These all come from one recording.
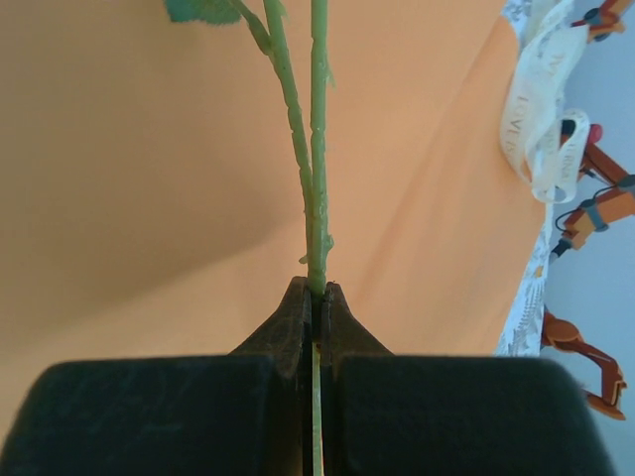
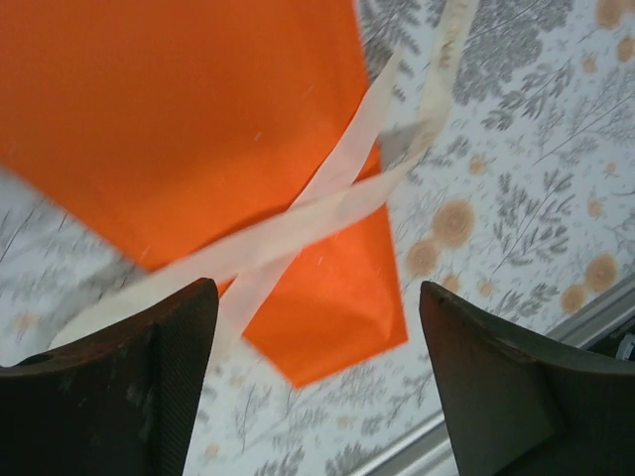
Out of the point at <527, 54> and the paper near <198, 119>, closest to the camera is the paper near <198, 119>.
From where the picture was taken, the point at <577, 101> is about 0.347 metres away.
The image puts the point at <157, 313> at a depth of 0.106 metres.
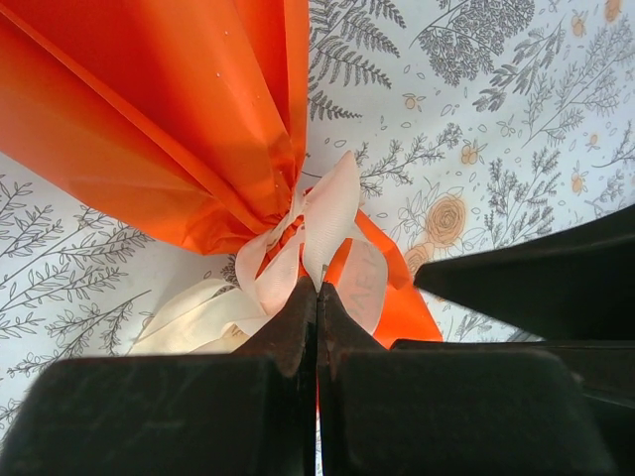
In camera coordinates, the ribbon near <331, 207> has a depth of 0.151 metres.
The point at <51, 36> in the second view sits 0.212 metres from the camera.
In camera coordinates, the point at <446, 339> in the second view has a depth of 0.115 metres.
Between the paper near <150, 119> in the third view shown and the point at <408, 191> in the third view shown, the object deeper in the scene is the point at <408, 191> in the third view shown.
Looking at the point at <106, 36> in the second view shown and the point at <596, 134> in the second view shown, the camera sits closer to the point at <106, 36> in the second view shown.
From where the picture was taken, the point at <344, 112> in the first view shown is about 0.192 metres away.
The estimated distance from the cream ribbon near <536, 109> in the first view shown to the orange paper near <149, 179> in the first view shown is 0.328 metres.
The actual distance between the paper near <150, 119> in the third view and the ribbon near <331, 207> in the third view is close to 0.075 metres.
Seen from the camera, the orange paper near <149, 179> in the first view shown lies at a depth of 0.134 metres.
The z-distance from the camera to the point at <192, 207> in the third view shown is 0.170 metres.
